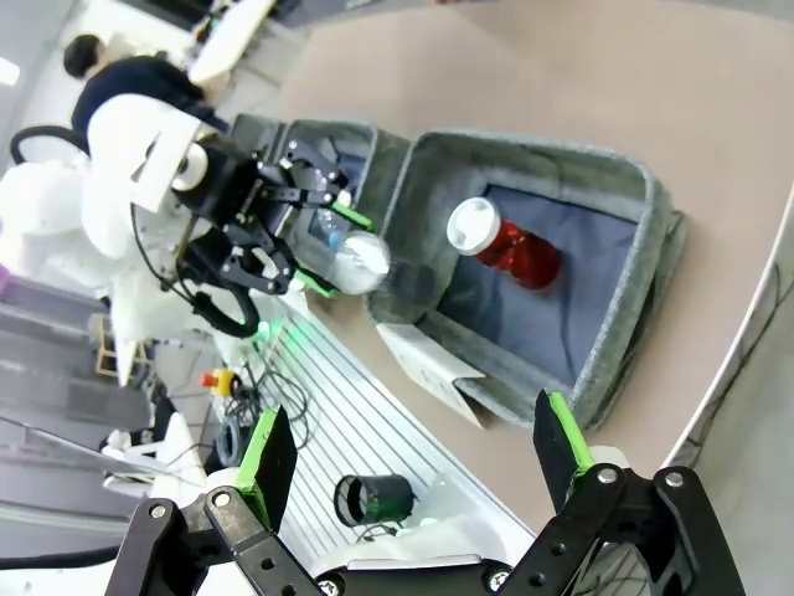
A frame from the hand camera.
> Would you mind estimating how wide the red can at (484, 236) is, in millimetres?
about 44 millimetres
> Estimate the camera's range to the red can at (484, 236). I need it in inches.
about 14.0 inches
